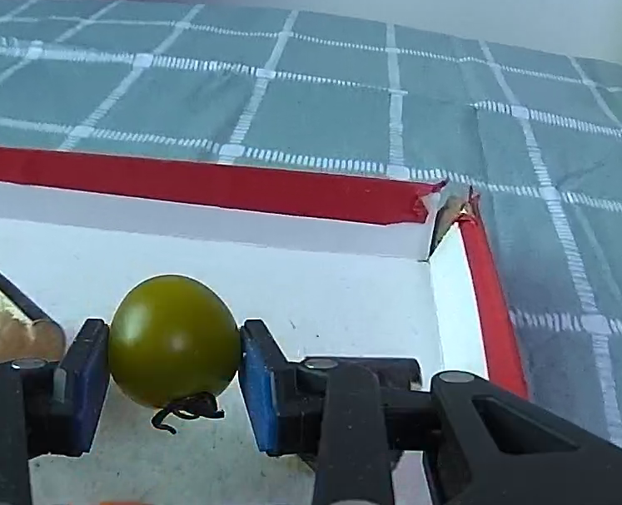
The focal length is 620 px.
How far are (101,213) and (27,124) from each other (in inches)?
5.25

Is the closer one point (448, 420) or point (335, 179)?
point (448, 420)

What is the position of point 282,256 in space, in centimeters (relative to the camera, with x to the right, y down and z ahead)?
(-1.2, 0.2, 26.7)

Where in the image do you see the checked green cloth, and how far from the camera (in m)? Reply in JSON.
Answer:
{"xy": [263, 81], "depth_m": 0.426}

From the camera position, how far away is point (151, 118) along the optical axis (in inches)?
14.55

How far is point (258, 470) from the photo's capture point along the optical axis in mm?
186

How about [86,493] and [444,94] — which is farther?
[444,94]

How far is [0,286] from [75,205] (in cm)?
8.2

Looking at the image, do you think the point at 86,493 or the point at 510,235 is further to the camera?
the point at 510,235

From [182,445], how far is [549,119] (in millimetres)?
356

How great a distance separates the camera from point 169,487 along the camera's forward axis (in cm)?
17.6

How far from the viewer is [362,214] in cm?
26.6

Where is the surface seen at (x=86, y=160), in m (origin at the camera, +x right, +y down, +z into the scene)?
(-0.097, -0.039, 0.254)

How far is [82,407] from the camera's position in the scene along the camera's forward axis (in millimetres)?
93

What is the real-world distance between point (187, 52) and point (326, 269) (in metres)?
0.275

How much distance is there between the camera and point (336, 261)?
10.56 inches

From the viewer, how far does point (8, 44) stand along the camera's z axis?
17.25 inches

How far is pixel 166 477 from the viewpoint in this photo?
179 mm
